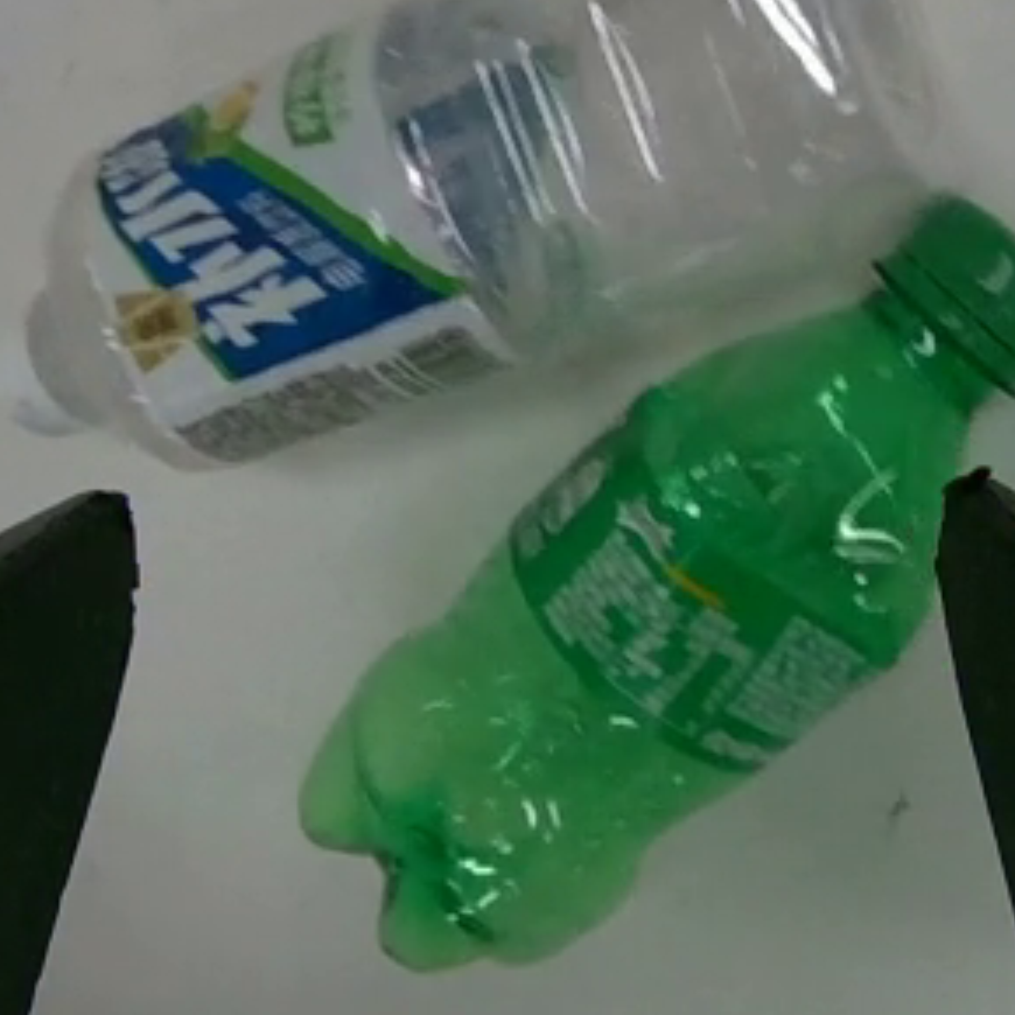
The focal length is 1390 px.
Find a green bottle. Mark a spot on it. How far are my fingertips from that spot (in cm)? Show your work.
Where the fingertips would meet: at (535, 514), depth ≈ 14.9 cm
Green bottle: at (722, 568), depth ≈ 21.1 cm
Ahead = object depth − fingertip depth = 21.1 − 14.9 = 6.2 cm
Right of the fingertips ≈ 2.6 cm
Down from the fingertips ≈ 1.6 cm
Total distance = √(ahead² + right² + down²) = √(6.2² + 2.6² + 1.6²) = 6.9 cm
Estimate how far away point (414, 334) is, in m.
0.217
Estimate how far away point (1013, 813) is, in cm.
12.5
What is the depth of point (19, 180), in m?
0.338
